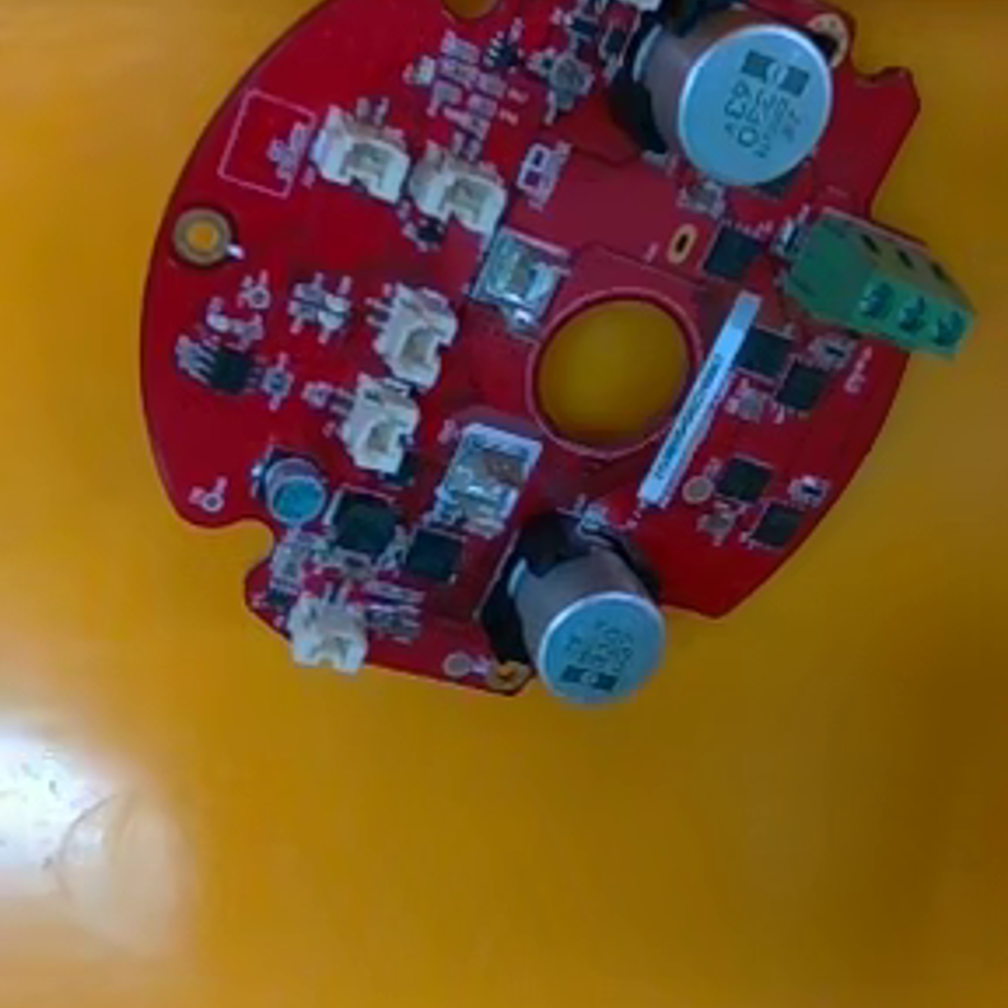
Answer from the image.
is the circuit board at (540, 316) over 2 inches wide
Yes
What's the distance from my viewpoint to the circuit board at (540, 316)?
About 153 millimeters
